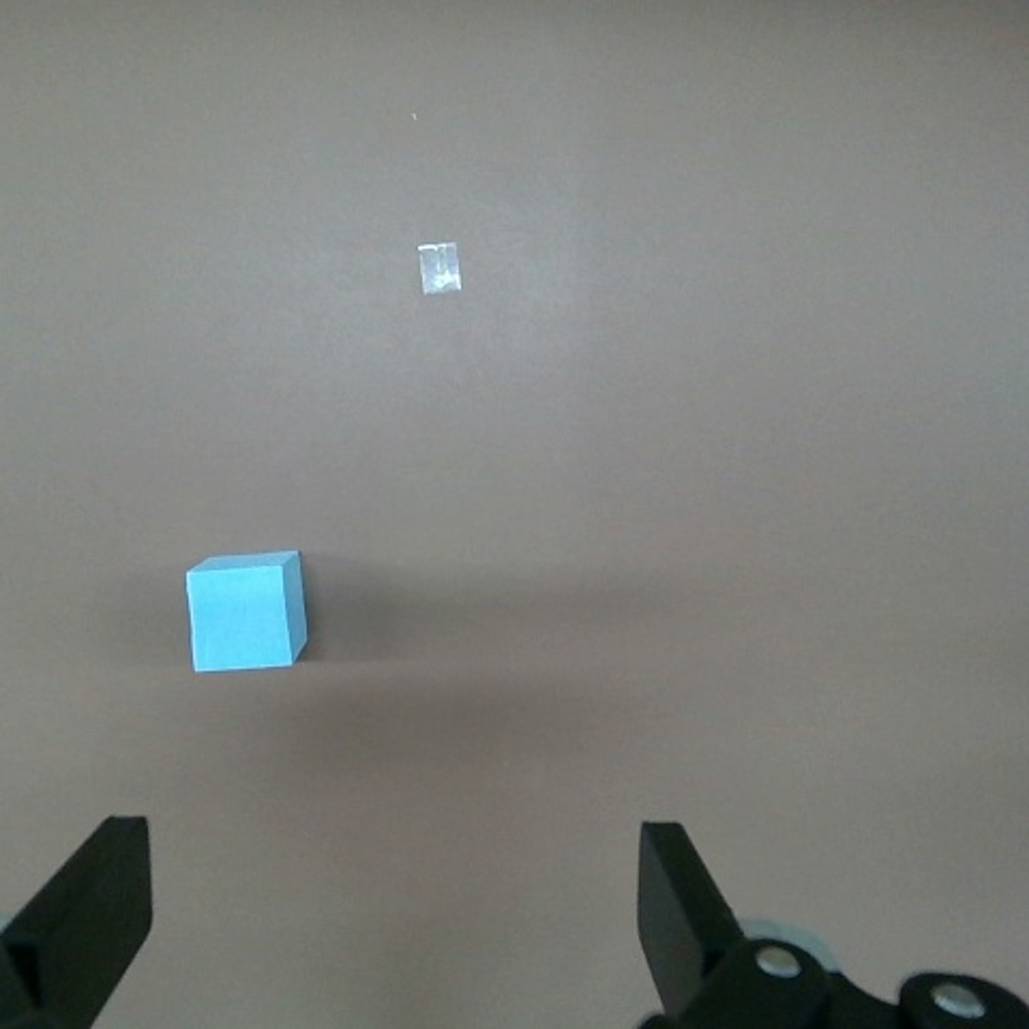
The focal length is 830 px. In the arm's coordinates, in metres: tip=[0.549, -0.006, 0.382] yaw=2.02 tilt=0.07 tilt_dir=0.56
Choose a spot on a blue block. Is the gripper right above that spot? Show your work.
Blue block: at (245, 599)
Where the gripper would land: (430, 528)
Error right in the picture ≈ -0.109 m
Error up in the picture ≈ -0.030 m
Picture right, in the arm's axes = (cos(yaw), sin(yaw)) = (cos(2.02), sin(2.02)) = (-0.434, 0.901)
Picture up, in the arm's axes = (-sin(yaw), cos(yaw)) = (-0.901, -0.434)
Move = error right · picture right + error up · picture up = -0.109 · (-0.434, 0.901) + (-0.030) · (-0.901, -0.434) = (0.074, -0.085) m
Target = tip + move = (0.549, -0.006) + (0.074, -0.085) = (0.623, -0.091) m
Distance to move = √(0.074² + (-0.085)²) = 0.113 m
Lined up (within 0.02 m)? 0.113 ≥ 0.02, so no
